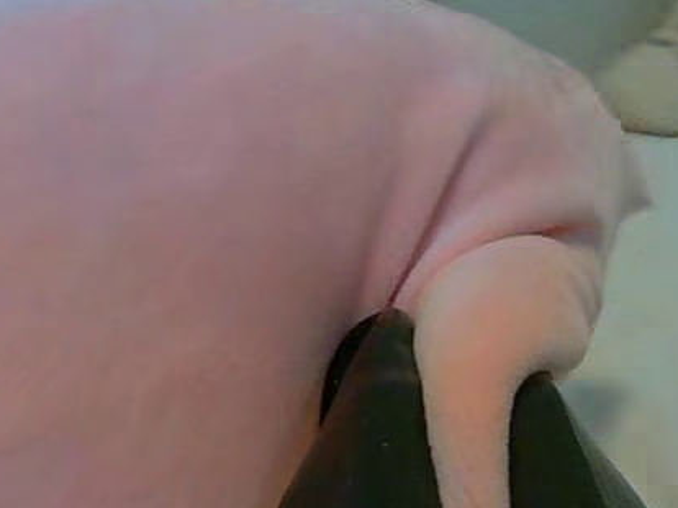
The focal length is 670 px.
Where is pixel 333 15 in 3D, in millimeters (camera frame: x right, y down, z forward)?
(-1, -39, 112)

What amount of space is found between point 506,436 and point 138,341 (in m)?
0.042

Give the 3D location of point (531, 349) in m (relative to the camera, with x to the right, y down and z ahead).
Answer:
(0.022, 0.011, 0.076)

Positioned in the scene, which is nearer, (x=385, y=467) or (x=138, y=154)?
(x=385, y=467)

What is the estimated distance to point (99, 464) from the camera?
0.071m

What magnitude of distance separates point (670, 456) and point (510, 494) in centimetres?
34.9

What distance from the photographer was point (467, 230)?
0.105 m

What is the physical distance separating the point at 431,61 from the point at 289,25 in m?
0.026

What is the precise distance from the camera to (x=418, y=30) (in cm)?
12.0

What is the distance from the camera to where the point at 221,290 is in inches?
3.28

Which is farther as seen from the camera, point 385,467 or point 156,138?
point 156,138

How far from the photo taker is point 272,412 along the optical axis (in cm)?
8.1

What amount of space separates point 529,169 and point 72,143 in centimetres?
7.3

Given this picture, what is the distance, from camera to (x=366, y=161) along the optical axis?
0.333ft

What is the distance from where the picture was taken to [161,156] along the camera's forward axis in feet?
0.285

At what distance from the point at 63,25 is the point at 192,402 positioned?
5.6 cm

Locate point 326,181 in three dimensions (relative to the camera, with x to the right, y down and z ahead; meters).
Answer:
(-0.002, -0.010, 0.097)

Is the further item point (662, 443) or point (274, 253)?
point (662, 443)

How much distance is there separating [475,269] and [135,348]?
0.153ft

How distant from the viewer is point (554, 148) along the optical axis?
0.122m

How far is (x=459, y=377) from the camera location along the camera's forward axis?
69 millimetres

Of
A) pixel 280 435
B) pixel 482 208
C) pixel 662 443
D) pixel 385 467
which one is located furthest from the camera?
pixel 662 443

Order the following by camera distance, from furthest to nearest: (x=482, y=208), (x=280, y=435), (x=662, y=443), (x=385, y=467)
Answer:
(x=662, y=443) > (x=482, y=208) > (x=280, y=435) > (x=385, y=467)
